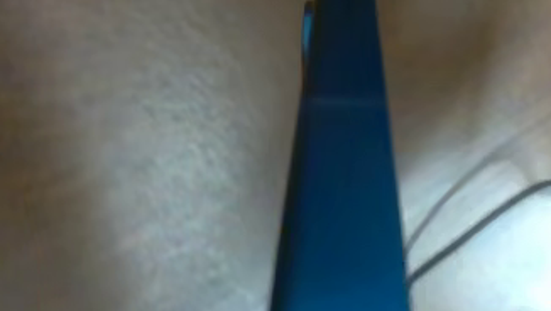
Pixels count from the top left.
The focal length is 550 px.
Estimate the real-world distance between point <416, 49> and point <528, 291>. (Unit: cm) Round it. 32
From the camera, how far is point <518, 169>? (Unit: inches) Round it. 13
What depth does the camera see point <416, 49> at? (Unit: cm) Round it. 21
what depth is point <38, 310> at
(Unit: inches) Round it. 6
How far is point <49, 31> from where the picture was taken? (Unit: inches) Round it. 5
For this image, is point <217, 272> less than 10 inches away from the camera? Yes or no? yes
